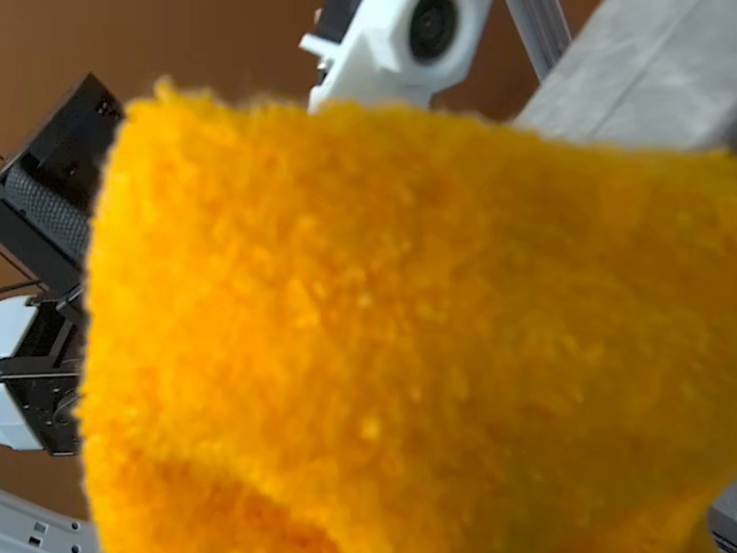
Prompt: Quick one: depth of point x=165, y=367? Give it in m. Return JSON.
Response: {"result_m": 0.057}

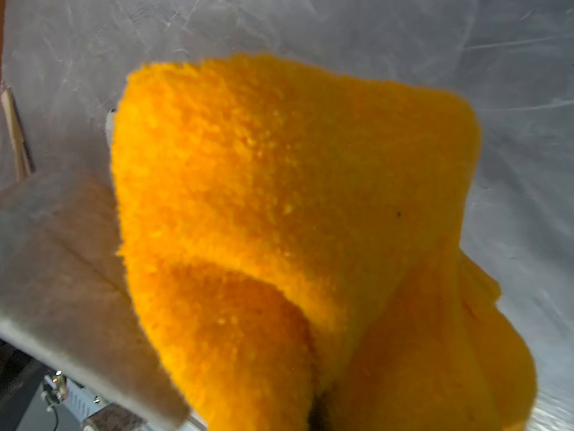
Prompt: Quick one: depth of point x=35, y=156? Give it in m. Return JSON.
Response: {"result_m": 0.541}

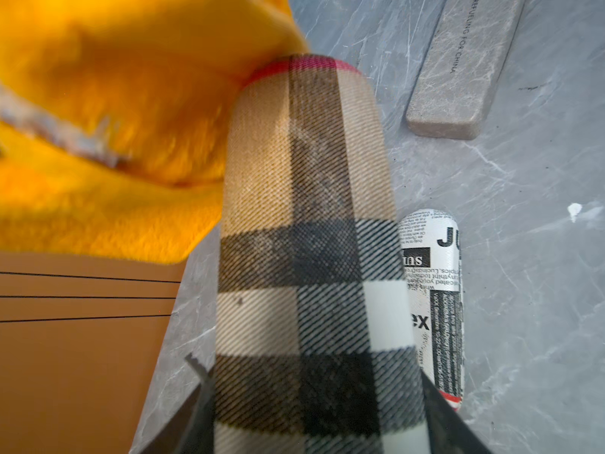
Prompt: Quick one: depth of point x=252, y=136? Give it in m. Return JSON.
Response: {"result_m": 0.088}

